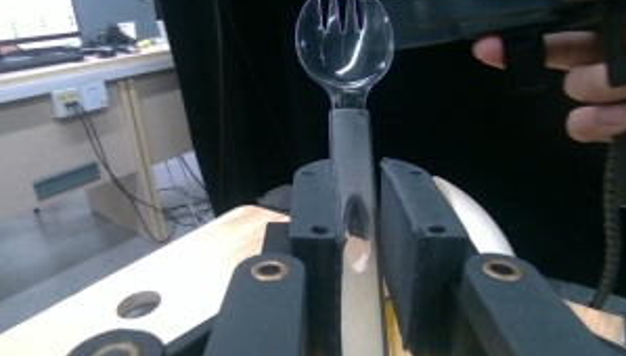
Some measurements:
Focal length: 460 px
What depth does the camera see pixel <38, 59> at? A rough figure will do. Depth: 5 feet.
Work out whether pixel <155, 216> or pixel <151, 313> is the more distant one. Pixel <155, 216>, I'd say.
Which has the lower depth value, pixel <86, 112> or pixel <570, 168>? Pixel <570, 168>, by the look of it.
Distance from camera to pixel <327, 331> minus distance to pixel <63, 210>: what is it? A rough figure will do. -7 feet.
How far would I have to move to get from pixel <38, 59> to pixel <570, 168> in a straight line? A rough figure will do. That's roughly 6 feet.
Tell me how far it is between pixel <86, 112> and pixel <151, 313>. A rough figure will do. roughly 4 feet
